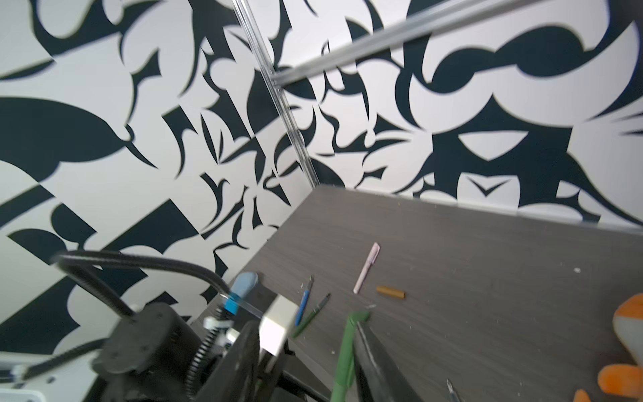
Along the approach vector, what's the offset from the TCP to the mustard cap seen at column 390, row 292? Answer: Approx. 0.284 meters.
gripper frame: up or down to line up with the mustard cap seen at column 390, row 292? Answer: Down.
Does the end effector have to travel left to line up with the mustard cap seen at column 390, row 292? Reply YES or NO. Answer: NO.
